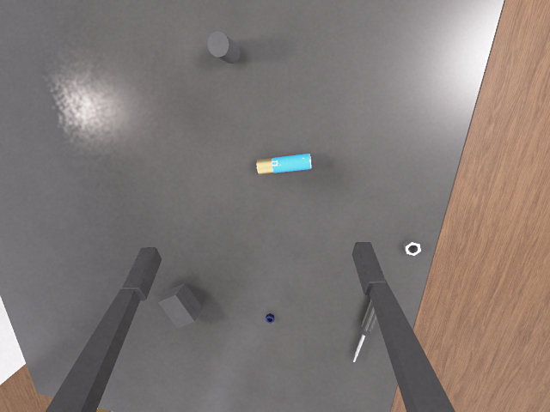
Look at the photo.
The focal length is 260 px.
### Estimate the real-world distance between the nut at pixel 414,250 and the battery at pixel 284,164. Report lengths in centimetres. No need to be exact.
15 cm.

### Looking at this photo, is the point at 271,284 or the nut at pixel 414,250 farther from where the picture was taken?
The point at 271,284.

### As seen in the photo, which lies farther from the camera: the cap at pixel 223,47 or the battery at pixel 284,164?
The battery.

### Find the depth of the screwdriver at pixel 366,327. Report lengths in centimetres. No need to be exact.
29 cm.

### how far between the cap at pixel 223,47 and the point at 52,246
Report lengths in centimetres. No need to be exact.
34 cm.

